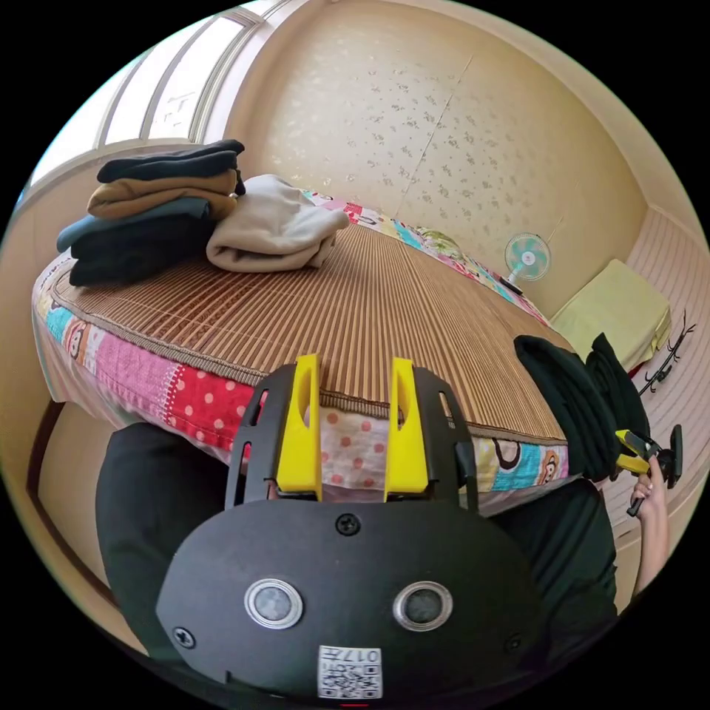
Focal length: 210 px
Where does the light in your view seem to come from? Daylight from the window at upper left
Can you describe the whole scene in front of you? I'm looking through a fisheye lens at a bed in a room with patterned walls and a window at the upper left. Folded clothes are stacked on the left of the bed, more dark clothing lies on the right, and a small fan stands toward the back. A person's dark-clothed legs are at the near edge, and a hand on the right holds another black and yellow gripper.
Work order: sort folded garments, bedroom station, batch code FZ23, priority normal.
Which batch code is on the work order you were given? FZ23
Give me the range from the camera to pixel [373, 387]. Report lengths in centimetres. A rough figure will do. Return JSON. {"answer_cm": 23}
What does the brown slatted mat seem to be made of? It seems to be made of thin strips of bamboo or wood.
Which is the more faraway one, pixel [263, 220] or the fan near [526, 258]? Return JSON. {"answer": "fan near [526, 258]"}
